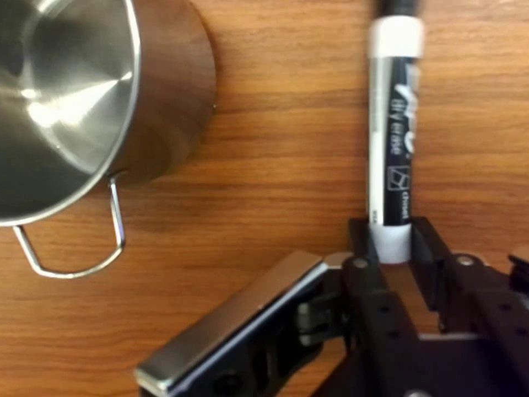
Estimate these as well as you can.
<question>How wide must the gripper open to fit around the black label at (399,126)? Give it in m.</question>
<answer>0.011</answer>
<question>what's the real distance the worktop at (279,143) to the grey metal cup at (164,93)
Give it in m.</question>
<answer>0.060</answer>
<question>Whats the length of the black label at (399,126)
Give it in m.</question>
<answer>0.063</answer>
